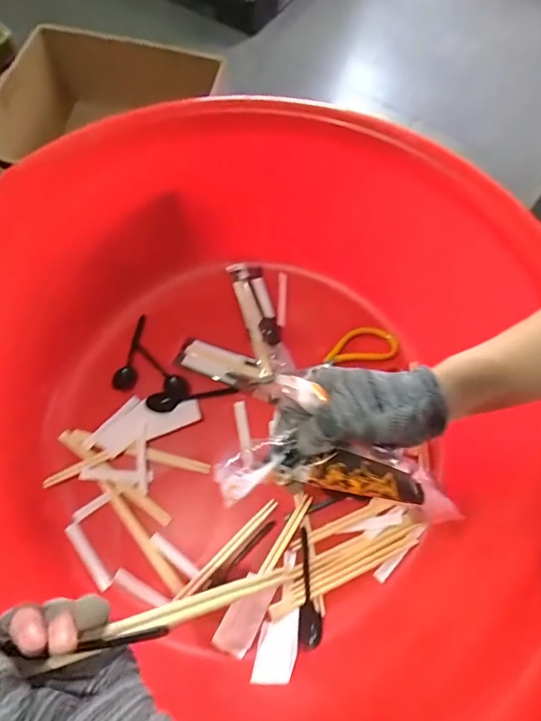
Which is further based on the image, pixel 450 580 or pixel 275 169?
pixel 275 169

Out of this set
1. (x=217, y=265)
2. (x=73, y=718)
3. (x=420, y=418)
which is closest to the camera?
(x=73, y=718)

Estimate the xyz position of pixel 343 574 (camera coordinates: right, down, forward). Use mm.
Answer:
(87, 256, 536)

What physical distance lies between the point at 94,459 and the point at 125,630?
0.341 m

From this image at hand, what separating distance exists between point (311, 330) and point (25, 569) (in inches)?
18.67

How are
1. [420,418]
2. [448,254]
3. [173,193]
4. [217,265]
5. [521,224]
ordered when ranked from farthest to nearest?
[217,265] → [173,193] → [448,254] → [521,224] → [420,418]

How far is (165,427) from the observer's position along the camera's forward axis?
597 millimetres

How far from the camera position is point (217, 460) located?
586mm

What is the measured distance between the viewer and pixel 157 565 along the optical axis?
1.769 feet

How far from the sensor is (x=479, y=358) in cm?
32.7

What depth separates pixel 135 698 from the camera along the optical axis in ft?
0.804

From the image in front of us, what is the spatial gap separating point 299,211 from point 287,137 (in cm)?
8.9

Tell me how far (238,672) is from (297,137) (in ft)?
1.944

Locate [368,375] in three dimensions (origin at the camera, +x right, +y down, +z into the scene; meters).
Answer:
(0.073, 0.011, 0.332)

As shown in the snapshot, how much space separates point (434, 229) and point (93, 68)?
24.33 inches

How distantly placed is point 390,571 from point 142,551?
30.1 centimetres

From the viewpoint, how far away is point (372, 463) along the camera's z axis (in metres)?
0.328

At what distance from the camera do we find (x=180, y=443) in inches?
23.15

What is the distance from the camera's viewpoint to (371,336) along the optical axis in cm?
64.2

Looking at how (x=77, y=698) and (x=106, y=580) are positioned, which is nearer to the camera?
(x=77, y=698)

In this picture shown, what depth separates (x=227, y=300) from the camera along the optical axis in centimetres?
72.6

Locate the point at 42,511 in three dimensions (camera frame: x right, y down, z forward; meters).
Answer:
(-0.285, 0.188, 0.561)

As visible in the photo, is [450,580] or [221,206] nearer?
[450,580]
